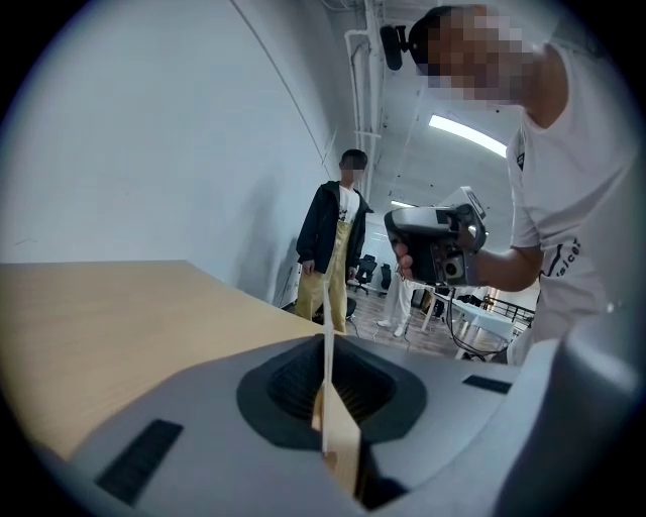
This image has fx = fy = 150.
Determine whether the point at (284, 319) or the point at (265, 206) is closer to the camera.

the point at (284, 319)

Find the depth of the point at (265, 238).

128 cm

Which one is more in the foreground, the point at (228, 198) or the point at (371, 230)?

the point at (228, 198)

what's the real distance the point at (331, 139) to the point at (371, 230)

346 cm

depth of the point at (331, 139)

192 cm

